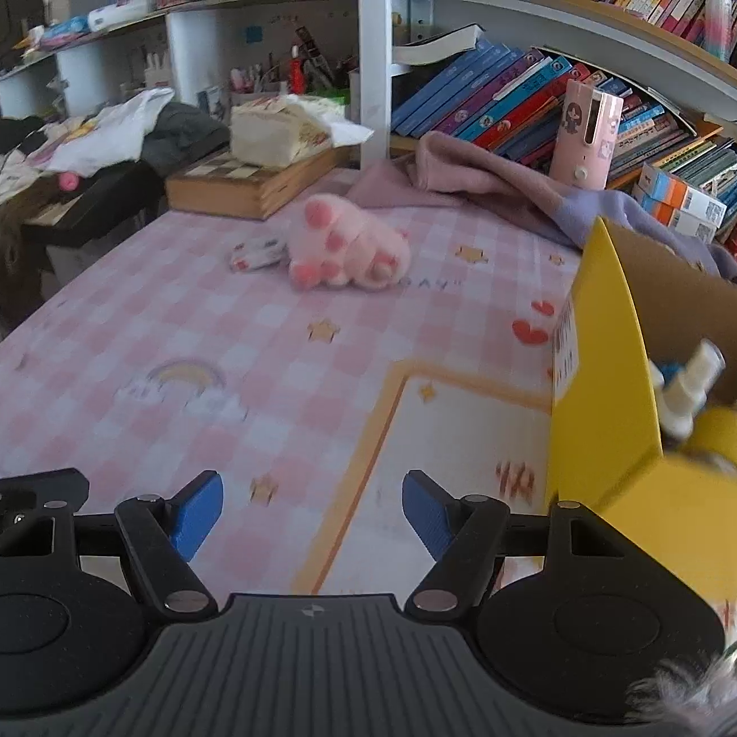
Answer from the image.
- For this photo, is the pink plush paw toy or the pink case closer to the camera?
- The pink plush paw toy.
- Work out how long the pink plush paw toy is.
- 102 mm.
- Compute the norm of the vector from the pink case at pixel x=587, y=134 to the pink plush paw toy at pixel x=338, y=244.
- 388 mm.
